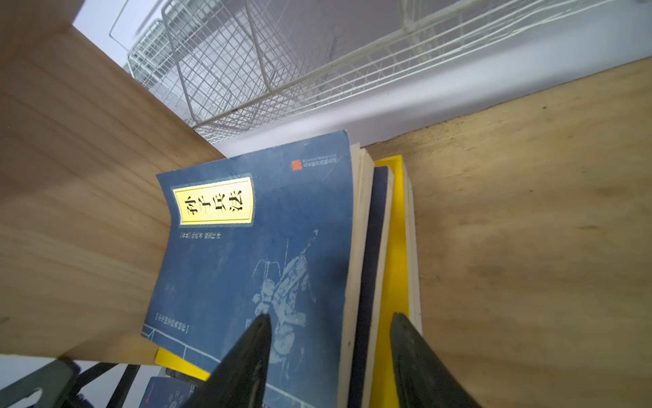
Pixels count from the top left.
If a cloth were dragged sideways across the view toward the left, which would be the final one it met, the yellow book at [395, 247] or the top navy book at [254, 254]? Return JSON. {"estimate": "the top navy book"}
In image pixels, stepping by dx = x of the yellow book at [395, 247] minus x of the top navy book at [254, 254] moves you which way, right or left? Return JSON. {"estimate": "right"}
